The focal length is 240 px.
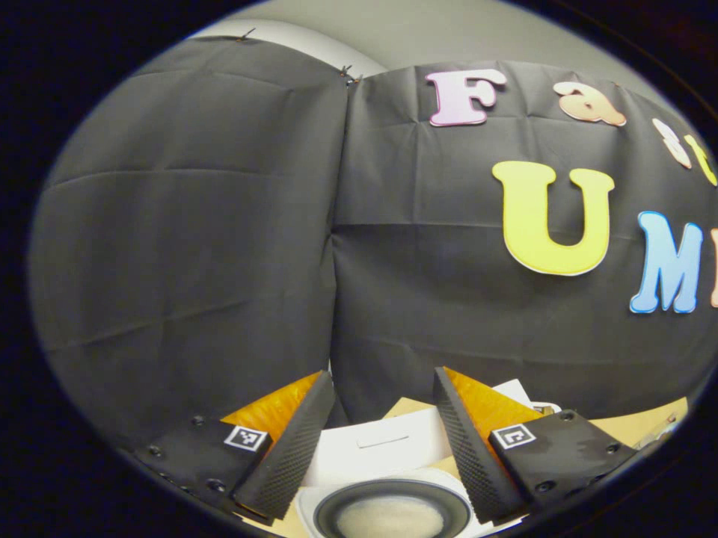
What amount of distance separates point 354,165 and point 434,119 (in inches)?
13.20

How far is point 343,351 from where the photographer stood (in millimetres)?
824

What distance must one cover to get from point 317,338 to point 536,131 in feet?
3.366

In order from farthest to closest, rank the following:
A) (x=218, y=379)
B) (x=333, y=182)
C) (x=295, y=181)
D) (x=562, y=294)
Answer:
(x=333, y=182) → (x=295, y=181) → (x=218, y=379) → (x=562, y=294)

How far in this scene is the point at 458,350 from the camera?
0.594 m

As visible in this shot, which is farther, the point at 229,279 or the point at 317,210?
the point at 317,210

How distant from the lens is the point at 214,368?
51.7 cm

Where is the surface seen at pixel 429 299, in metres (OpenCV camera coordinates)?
(0.196, 0.096, 0.637)

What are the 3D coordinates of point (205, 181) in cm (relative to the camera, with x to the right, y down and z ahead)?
(-39.8, -25.2, 47.6)

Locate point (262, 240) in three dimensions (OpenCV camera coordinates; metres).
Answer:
(-0.268, -0.090, 0.619)

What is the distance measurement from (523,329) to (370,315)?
463 millimetres

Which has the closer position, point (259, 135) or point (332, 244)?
point (259, 135)

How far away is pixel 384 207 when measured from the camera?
0.702 metres

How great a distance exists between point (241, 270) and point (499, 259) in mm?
673

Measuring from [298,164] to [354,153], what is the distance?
0.708 ft

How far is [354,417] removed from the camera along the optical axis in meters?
0.851

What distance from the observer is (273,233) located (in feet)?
2.099

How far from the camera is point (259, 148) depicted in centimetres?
56.7

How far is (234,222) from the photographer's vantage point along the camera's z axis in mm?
556

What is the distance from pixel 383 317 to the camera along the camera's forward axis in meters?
0.719

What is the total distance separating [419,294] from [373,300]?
15.2 centimetres

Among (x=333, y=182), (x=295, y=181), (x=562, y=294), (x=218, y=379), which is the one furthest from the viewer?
(x=333, y=182)

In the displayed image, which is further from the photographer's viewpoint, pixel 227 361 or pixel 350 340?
pixel 350 340
